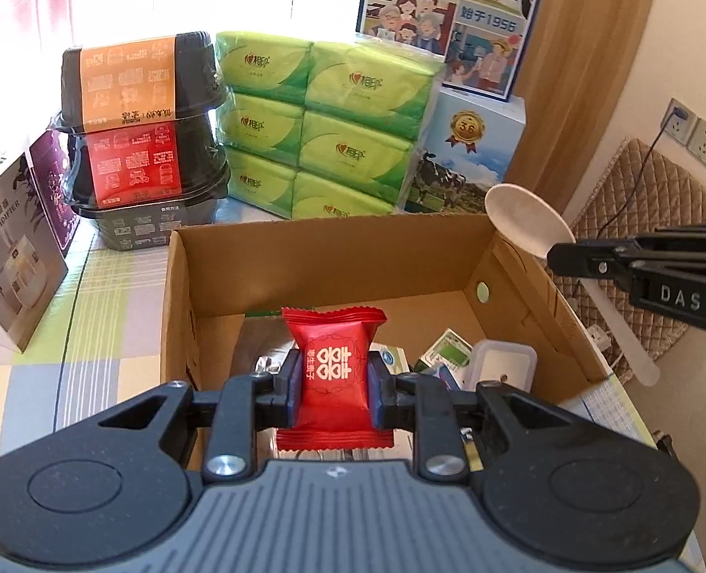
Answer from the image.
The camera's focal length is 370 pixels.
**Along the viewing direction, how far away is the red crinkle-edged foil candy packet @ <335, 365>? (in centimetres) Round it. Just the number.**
14

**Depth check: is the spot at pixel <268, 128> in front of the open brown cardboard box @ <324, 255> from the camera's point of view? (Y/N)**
N

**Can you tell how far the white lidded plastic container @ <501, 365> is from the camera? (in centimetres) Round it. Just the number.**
31

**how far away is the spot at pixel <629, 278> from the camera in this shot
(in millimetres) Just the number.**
125

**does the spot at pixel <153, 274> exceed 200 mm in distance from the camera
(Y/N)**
Y

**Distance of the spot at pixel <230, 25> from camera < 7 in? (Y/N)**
N

